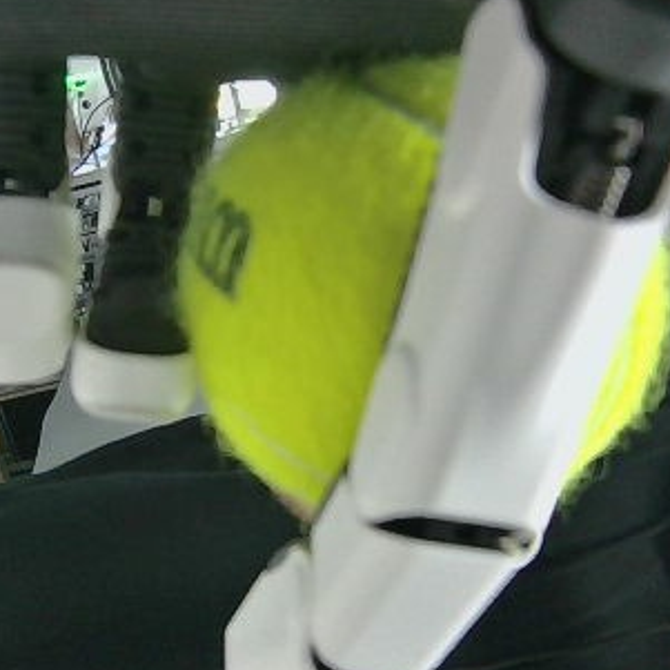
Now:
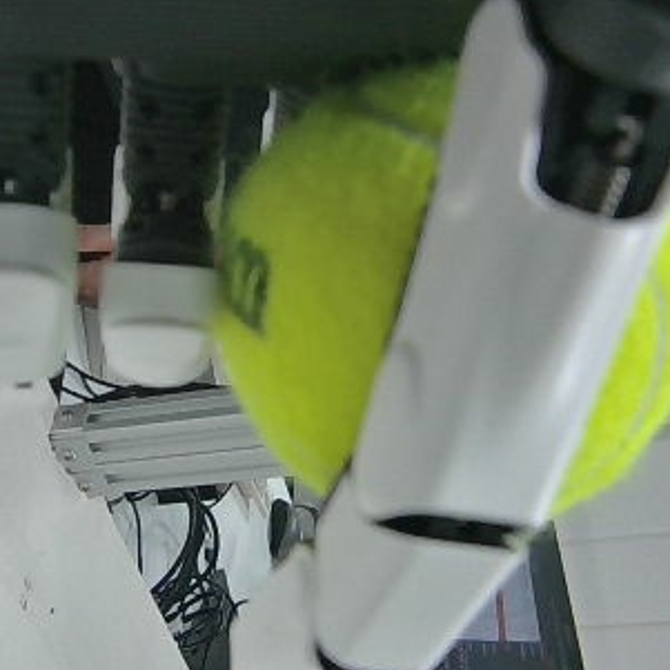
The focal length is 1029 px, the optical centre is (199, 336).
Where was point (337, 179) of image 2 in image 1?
moved
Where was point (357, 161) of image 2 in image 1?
moved
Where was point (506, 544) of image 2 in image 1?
on the gripper
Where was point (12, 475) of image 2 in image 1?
out of view
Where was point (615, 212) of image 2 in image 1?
on the gripper
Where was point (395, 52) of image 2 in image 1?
on the gripper
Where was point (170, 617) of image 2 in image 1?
out of view
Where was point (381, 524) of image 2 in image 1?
on the gripper
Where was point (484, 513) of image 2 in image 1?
on the gripper
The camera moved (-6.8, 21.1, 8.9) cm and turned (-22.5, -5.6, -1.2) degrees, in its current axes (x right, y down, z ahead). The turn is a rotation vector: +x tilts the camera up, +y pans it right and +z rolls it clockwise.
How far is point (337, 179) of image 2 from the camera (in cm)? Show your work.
Same point in image 1: it moved, so can't triangulate
Depth ≈ 10.2 cm
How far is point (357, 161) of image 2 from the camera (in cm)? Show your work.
Same point in image 1: it moved, so can't triangulate
Depth ≈ 10.1 cm
